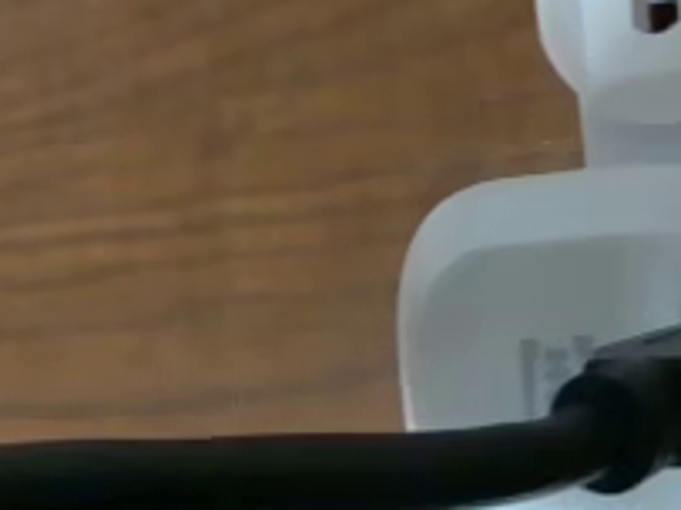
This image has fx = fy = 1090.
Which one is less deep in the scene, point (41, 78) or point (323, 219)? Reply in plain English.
Point (41, 78) and point (323, 219) differ in depth, and the closer of them is point (323, 219).
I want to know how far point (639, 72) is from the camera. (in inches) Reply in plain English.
The camera is separated from point (639, 72) by 5.3 inches.
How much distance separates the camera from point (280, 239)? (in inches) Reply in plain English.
From the lens, point (280, 239) is about 8.1 inches away.
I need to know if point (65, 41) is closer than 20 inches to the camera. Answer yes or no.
yes
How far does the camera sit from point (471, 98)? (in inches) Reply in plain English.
Point (471, 98) appears at a camera distance of 7.1 inches.
